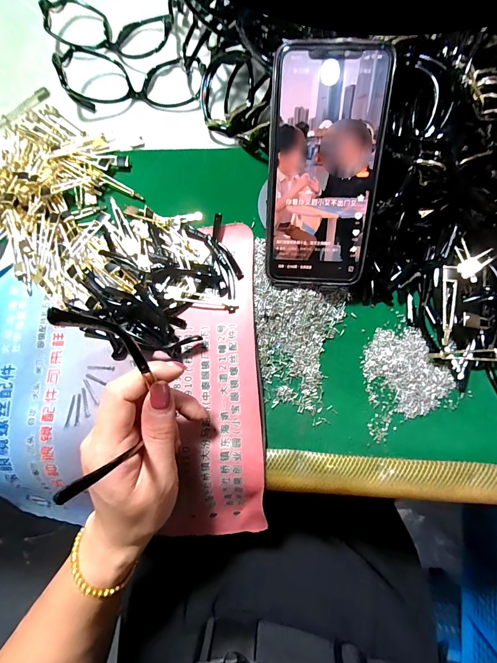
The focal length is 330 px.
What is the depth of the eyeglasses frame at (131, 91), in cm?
33.4
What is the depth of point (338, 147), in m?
0.24
